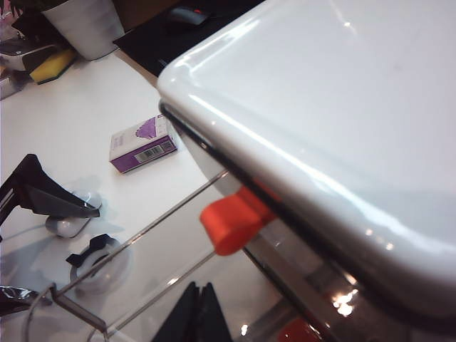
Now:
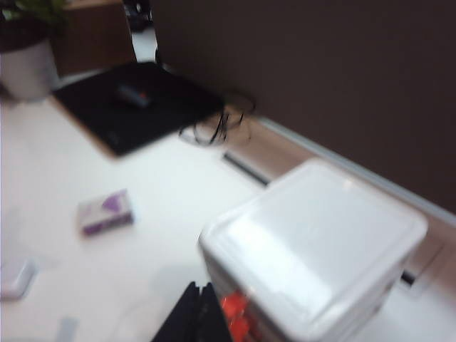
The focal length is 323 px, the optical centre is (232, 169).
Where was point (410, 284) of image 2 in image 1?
out of view
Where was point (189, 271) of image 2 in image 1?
hidden
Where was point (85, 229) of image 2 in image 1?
[116, 164]
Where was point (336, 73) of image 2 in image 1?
out of view
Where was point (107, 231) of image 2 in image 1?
[146, 165]
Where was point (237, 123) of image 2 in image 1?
hidden
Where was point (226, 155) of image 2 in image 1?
hidden
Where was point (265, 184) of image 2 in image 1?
hidden
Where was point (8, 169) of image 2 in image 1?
[66, 120]
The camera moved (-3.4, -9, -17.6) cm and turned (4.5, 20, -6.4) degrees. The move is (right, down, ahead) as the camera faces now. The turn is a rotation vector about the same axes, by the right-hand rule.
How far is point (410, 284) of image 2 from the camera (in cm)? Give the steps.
In image 1: out of view, so can't triangulate
Depth ≈ 41.2 cm
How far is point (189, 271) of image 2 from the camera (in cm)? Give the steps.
In image 1: hidden, so can't triangulate
Depth ≈ 44.3 cm
